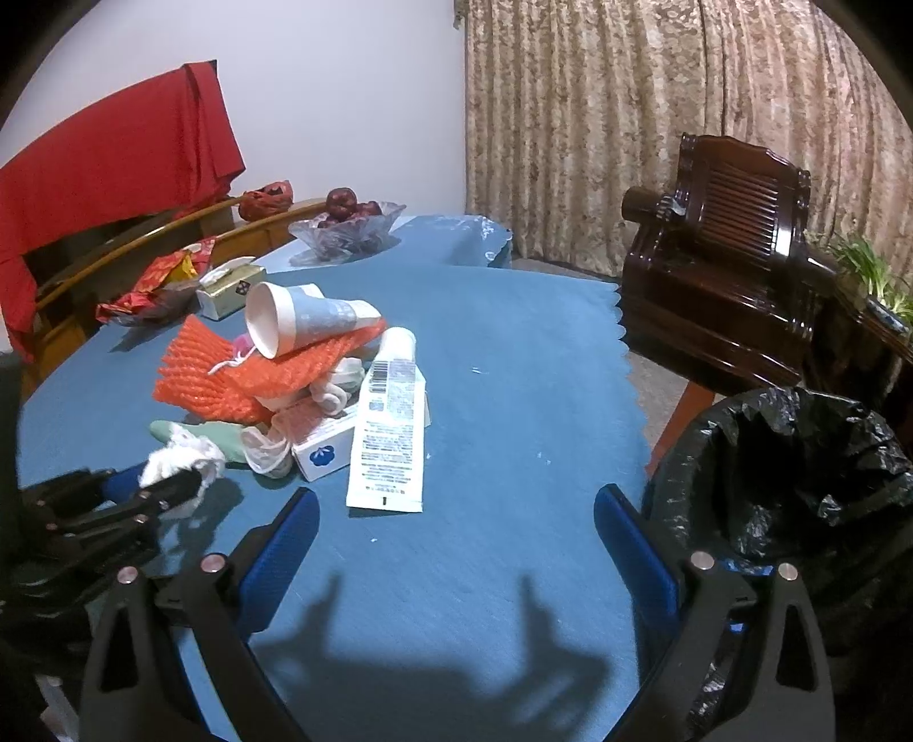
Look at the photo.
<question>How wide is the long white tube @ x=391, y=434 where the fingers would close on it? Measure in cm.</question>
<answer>4.6 cm.</answer>
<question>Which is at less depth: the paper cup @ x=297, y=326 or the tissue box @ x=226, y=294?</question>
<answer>The paper cup.</answer>
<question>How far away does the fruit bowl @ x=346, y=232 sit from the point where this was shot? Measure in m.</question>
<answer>0.612 m.</answer>
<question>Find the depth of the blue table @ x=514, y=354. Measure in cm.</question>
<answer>33.9 cm.</answer>
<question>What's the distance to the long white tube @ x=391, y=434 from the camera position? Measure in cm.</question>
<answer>22.5 cm.</answer>
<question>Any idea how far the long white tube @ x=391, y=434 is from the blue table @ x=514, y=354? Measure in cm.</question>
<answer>16.3 cm.</answer>
